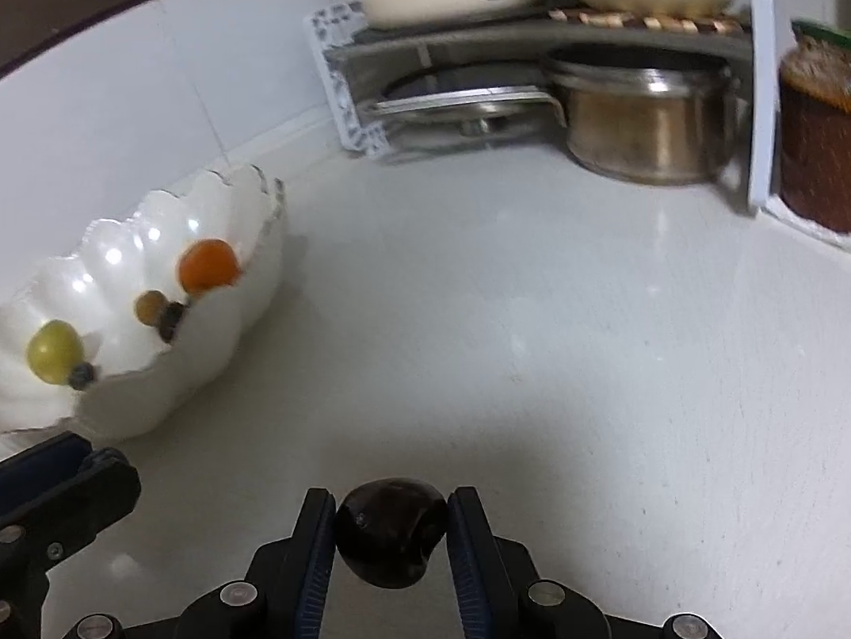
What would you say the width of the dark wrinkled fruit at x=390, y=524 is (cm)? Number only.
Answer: 2.4
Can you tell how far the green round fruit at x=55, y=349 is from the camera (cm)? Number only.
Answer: 29.4
